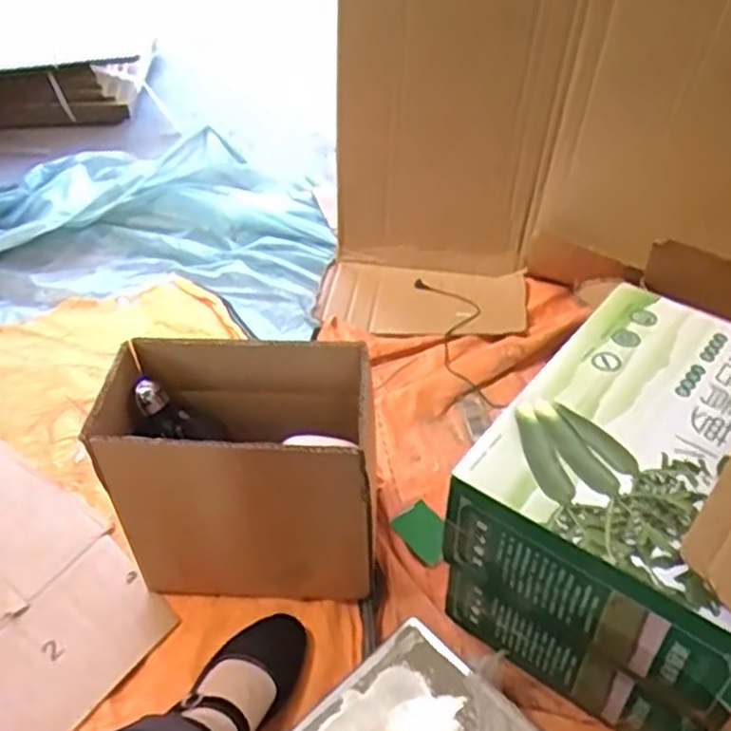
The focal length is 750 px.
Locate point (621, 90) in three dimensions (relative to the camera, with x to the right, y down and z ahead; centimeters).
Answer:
(35.8, -38.5, 105.4)

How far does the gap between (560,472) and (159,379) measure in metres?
0.434

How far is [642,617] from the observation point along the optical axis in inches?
22.64

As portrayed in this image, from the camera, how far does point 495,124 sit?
44.79 inches

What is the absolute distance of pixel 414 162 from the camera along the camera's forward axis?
119.5cm

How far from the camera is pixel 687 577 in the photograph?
1.832 feet

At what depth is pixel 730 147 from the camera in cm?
105.4

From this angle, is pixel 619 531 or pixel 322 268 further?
pixel 322 268

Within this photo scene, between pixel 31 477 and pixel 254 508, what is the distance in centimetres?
40.7

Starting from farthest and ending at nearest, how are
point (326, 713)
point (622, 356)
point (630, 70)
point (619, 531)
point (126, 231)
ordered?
point (126, 231), point (630, 70), point (622, 356), point (326, 713), point (619, 531)

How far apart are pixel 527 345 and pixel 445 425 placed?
19.5cm

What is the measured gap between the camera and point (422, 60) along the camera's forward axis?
107.5 centimetres

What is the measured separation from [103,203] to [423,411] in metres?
0.774

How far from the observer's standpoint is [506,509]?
24.41 inches

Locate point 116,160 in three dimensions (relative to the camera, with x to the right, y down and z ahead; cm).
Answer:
(-53.1, -43.6, 160.3)

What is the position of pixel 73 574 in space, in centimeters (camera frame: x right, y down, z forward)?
(-34.2, 24.5, 88.2)

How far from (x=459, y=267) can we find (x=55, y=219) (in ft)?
2.395

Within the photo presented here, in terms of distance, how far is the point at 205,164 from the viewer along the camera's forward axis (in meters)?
1.534

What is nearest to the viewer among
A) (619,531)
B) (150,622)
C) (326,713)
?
(619,531)

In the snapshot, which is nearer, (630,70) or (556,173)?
(630,70)

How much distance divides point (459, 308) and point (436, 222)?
16.4 cm

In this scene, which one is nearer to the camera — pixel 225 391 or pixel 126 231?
pixel 225 391

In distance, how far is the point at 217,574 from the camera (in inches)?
32.93
